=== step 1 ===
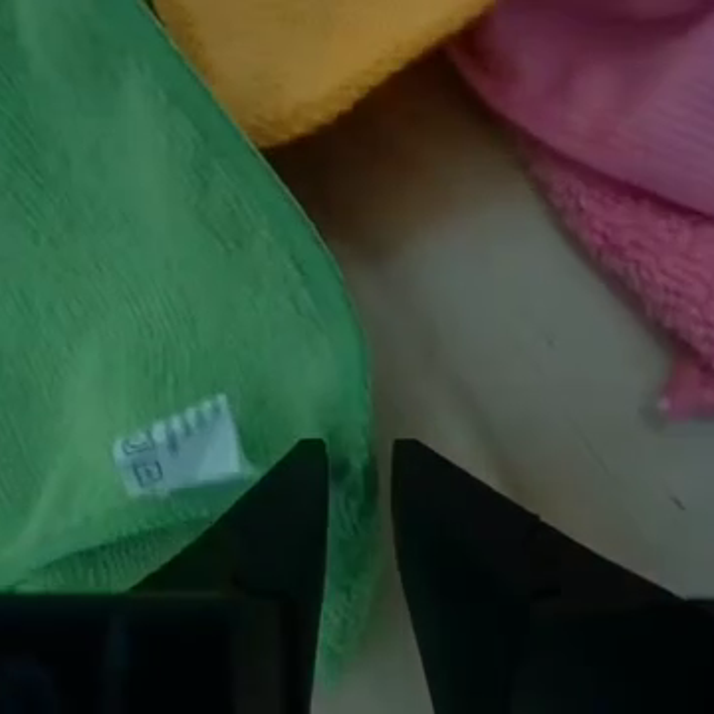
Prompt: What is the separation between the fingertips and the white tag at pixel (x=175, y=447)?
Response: 3.7 centimetres

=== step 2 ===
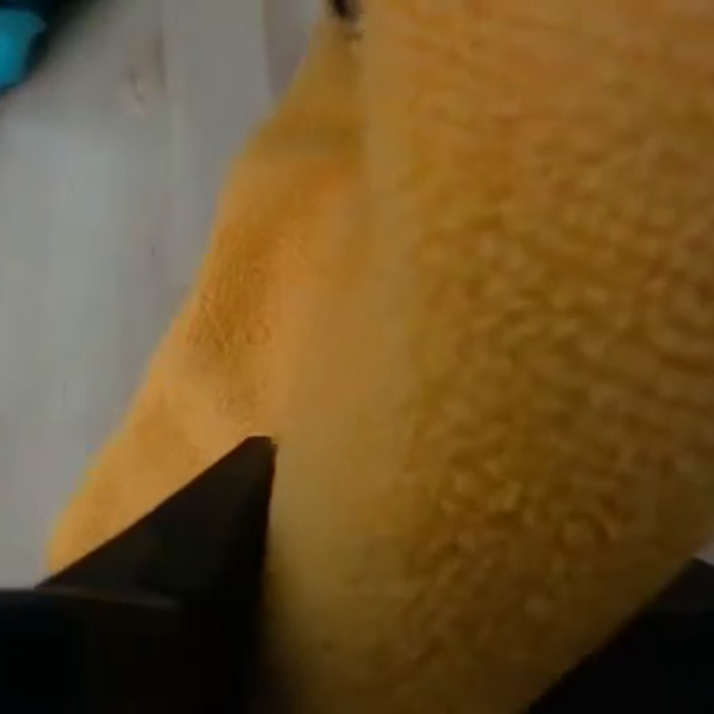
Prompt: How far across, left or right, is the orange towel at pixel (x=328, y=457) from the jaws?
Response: left 0.8 centimetres

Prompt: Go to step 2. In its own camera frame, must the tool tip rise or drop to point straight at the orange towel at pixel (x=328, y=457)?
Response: up

